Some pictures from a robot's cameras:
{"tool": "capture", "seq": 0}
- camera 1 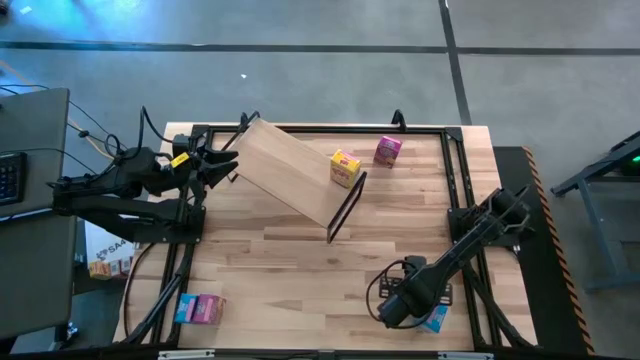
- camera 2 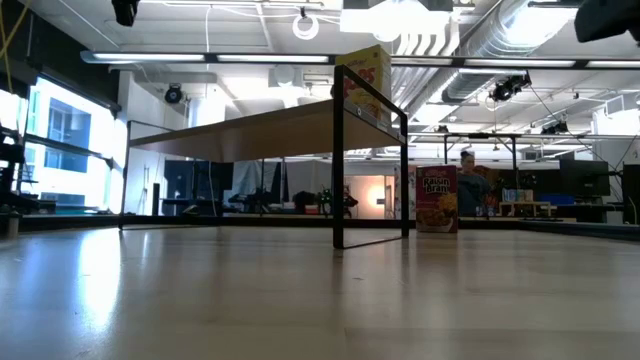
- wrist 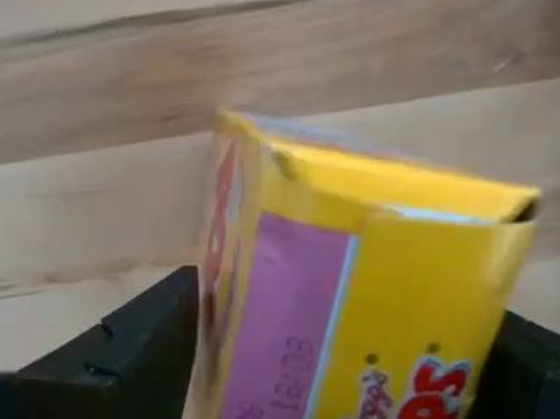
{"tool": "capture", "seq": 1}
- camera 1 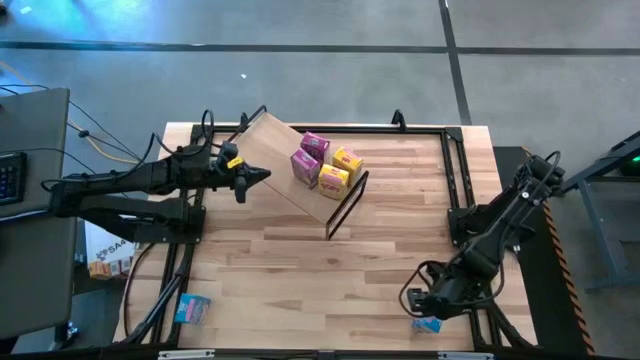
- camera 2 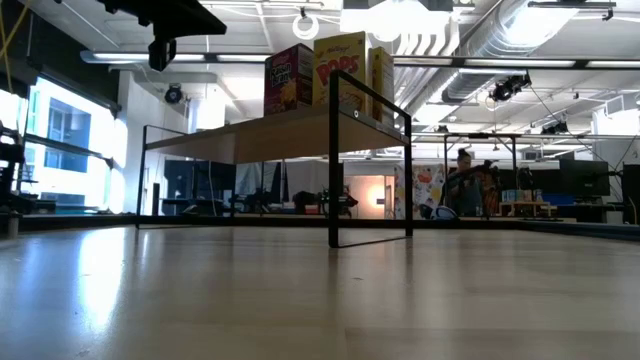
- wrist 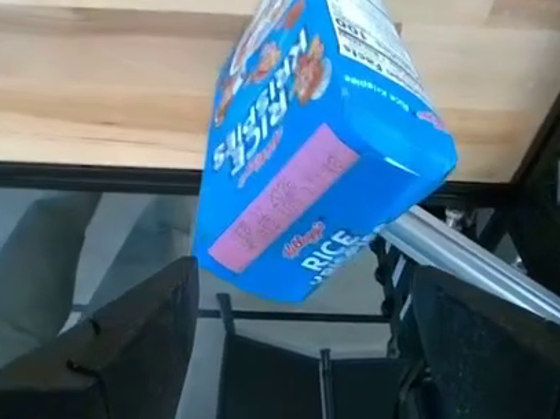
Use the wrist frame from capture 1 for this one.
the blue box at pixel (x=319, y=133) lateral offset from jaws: 2 millimeters to the right
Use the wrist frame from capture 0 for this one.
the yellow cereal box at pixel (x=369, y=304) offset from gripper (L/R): 4 millimeters to the right
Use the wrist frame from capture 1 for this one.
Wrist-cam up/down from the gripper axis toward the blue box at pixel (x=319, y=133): up
